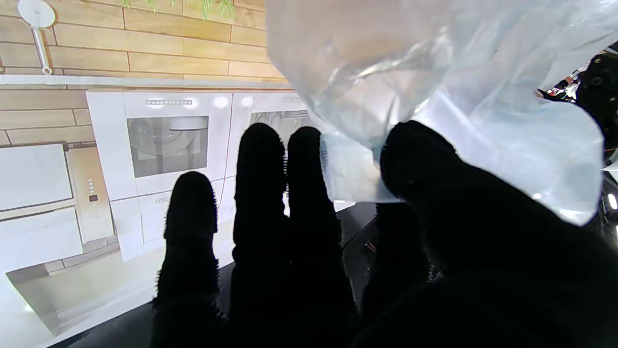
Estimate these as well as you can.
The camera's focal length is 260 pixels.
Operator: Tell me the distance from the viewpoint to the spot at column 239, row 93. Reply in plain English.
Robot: 20.4 inches or so.
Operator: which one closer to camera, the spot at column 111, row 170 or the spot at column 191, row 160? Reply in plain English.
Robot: Should be the spot at column 111, row 170.
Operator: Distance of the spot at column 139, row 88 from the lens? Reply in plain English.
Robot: 16.1 inches or so.
